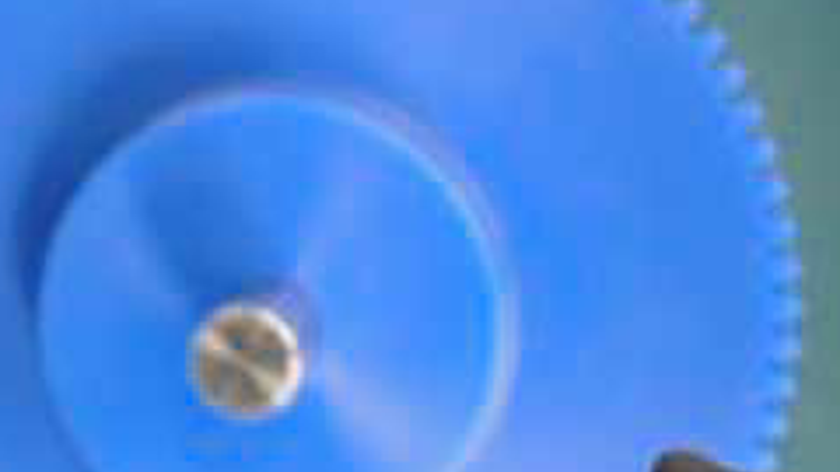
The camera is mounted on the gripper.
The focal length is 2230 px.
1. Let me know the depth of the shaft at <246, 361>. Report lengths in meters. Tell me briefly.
The estimated depth of the shaft at <246, 361> from the camera is 0.247 meters.
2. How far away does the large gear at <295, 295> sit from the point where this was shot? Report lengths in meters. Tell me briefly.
The z-distance from the camera to the large gear at <295, 295> is 0.259 meters.
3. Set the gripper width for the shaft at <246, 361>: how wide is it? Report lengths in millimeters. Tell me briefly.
The width across the shaft at <246, 361> works out to 12 millimeters.
